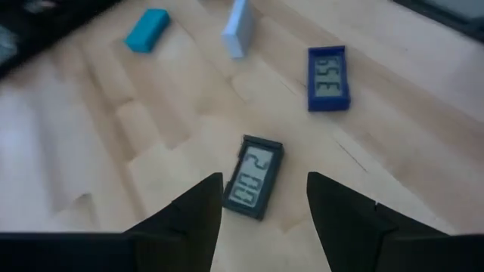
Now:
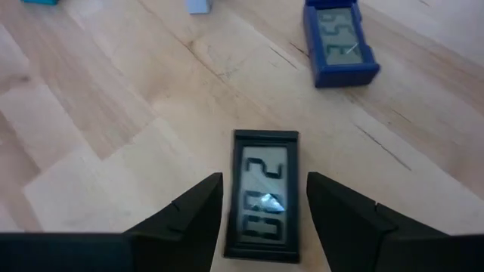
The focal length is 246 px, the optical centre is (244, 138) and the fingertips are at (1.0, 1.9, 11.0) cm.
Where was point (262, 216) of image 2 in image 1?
[246, 189]
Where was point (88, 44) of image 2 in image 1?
[167, 78]
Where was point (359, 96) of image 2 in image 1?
[338, 118]
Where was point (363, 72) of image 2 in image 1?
[340, 102]
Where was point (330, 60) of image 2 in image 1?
[318, 93]
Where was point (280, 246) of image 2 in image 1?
[249, 208]
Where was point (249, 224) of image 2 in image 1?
[238, 191]
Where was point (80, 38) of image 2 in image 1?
[163, 74]
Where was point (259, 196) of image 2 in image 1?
[248, 177]
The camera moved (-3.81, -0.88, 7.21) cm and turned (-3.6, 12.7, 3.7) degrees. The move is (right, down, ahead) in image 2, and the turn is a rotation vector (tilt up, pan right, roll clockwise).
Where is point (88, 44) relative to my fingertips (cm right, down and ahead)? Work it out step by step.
Match in image 1: (167, 78)
Lens distortion: small
Without the rotation = (167, 78) rotated by (3.6, -12.7, -3.7) degrees = (94, 62)
Shift in y = 62 - 44 = 18 px
Pixels from centre = 62 - 138 = -76 px
Depth = (focal length * move down - pixels from centre * move ahead) / shift = (246 * (-0.88) - (-76) * 7.21) / 18 = (-216.48 - (-547.96)) / 18 = 331.48 / 18 = 18.4 cm
Right of the camera: about -11.8 cm
Down from the camera: about -7.2 cm
From the fingertips = (right, down, depth) - fingertips = (-11.8, -7.2, 18.4) - (1.0, 1.9, 11.0) = (-12.8, -9.1, 7.4) cm
Would the fingertips close on that exact spot? no
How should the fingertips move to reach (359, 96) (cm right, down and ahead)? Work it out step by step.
Match in image 1: (338, 118)
Lens distortion: small
Without the rotation = (338, 118) rotated by (3.6, -12.7, -3.7) degrees = (278, 100)
Shift in x = 278 - 359 = -81 px
Pixels from centre = 278 - 244 = 34 px
Depth = (focal length * move right - pixels from centre * move ahead) / shift = (246 * (-3.81) - 34 * 7.21) / (-81) = (-937.26 - 245.14) / (-81) = -1182.4 / (-81) = 14.6 cm
Right of the camera = (x - centre x) * depth / focal length = (359 - 244) * 14.6 / 246 = 6.8 cm
Down from the camera = (y - centre y) * depth / focal length = (96 - 138) * 14.6 / 246 = -2.5 cm
From the fingertips = (right, down, depth) - fingertips = (6.8, -2.5, 14.6) - (1.0, 1.9, 11.0) = (5.8, -4.4, 3.6) cm
Would the fingertips close on that exact spot? no
